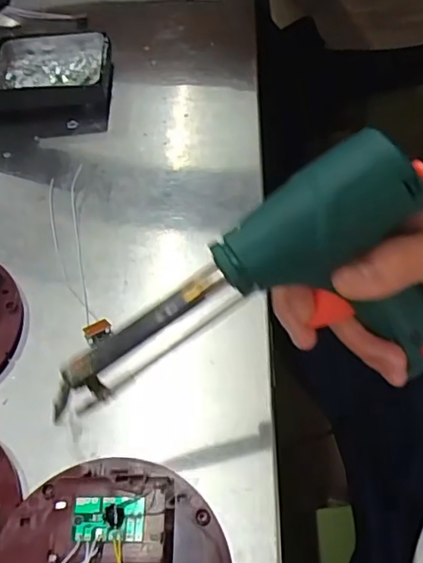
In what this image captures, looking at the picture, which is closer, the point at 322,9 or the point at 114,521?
the point at 114,521

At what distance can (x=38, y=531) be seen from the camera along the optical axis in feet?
0.933

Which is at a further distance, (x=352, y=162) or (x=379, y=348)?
(x=379, y=348)

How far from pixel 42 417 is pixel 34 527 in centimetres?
7.1

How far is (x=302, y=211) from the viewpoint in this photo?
0.232 m

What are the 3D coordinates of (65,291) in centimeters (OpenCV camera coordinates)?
(-10.0, 0.7, 38.9)

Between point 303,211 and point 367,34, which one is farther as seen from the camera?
point 367,34

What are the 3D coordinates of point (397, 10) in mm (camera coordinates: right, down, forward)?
(255, -370, 784)

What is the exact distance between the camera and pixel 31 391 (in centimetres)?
35.0

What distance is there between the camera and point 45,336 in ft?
1.226

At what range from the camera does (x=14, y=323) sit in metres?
0.371

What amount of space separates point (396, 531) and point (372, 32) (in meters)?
0.660

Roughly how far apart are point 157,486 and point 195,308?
0.345 ft

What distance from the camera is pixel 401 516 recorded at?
490 mm

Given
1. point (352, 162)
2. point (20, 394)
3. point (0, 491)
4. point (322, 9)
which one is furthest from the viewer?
point (322, 9)

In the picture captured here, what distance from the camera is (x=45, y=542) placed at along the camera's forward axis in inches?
10.91

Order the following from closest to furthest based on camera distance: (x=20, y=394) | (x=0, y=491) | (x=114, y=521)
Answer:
1. (x=114, y=521)
2. (x=0, y=491)
3. (x=20, y=394)

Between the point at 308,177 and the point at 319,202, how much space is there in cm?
1.4

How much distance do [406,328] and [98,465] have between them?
7.26 inches

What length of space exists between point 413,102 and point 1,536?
0.882 meters

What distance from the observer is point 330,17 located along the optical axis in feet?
2.639

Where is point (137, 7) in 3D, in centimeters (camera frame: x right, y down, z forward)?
(-9.2, -33.9, 71.3)

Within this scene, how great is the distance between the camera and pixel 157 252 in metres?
0.395
